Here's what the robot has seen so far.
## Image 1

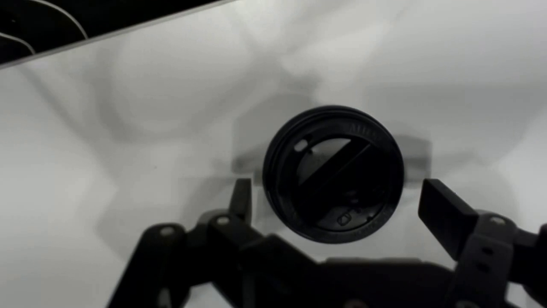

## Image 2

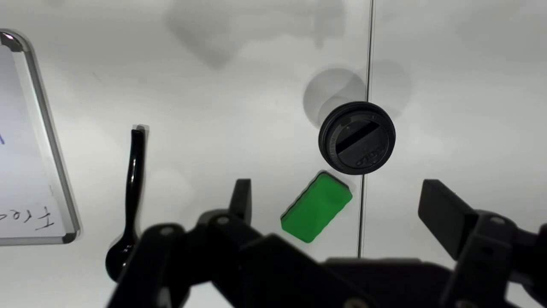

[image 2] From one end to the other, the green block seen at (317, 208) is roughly 10.5 cm.
